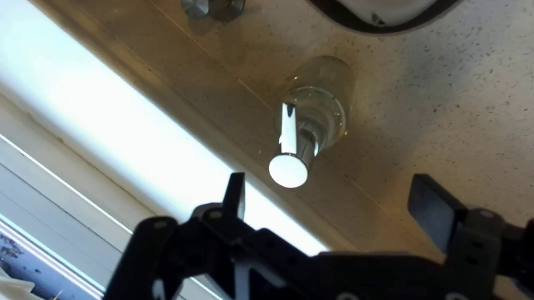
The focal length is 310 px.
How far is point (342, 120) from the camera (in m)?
0.267
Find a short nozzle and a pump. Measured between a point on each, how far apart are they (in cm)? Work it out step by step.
Short nozzle: at (288, 128), depth ≈ 19.7 cm
Pump: at (288, 171), depth ≈ 20.8 cm
Gap in the image plane ≈ 2.8 cm
Depth gap = 20.8 - 19.7 = 1.1 cm
Distance = √(gap in the image plane² + depth gap²) = √(2.8² + 1.1²) = 3.0 cm
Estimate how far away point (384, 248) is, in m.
0.381
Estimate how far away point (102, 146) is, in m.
0.286
